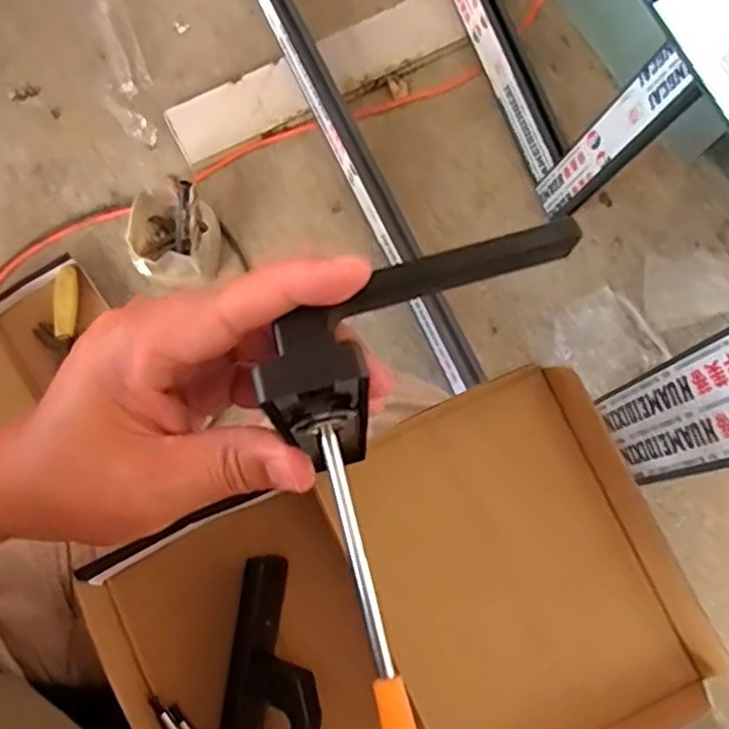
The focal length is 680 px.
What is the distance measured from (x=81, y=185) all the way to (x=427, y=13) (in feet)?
1.968

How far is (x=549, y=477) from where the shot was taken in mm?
384

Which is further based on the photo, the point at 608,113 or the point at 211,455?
the point at 608,113

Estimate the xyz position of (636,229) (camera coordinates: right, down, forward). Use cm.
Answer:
(39.7, -19.7, 104.4)

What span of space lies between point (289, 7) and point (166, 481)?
99.7 centimetres

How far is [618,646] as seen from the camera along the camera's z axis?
1.178ft

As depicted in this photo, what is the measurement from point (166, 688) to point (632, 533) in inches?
11.07

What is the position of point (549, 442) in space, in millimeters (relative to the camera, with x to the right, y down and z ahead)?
(101, 43, 383)

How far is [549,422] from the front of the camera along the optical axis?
382 millimetres

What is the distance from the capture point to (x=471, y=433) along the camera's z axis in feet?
1.272

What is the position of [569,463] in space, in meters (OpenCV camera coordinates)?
(0.111, 0.055, 0.381)

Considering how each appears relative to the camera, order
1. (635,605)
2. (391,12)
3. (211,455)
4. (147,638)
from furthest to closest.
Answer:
1. (391,12)
2. (147,638)
3. (635,605)
4. (211,455)

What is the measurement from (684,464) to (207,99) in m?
0.863

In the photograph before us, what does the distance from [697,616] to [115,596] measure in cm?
32.3

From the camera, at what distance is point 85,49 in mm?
1076

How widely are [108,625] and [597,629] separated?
277 millimetres

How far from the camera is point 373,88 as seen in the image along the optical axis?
1067 millimetres

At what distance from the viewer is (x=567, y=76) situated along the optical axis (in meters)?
1.141

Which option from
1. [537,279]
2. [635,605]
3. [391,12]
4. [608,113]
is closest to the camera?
[635,605]

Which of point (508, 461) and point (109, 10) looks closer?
point (508, 461)

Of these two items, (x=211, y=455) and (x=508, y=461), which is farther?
(x=508, y=461)

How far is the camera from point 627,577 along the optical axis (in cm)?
36.6

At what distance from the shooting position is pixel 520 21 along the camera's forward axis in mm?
1115
